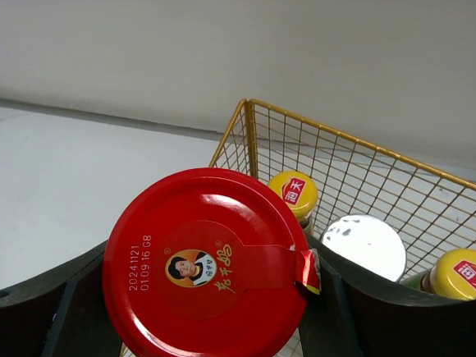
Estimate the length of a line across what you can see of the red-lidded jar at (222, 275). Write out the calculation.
Real span ≈ 5.9 cm
Edges: (103, 268), (294, 280)
Span in pixels = √((294 - 103)² + (280 - 268)²) = 191 px
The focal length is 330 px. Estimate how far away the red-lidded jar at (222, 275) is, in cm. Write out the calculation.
Distance = focal length · real span / span in pixels = 330 · 5.9 / 191 = 10.2 cm
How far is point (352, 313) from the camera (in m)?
0.074
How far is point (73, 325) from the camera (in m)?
0.084
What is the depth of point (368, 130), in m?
0.463
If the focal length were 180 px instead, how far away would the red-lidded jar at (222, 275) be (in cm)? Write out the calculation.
Distance = focal length · real span / span in pixels = 180 · 5.9 / 191 = 5.6 cm
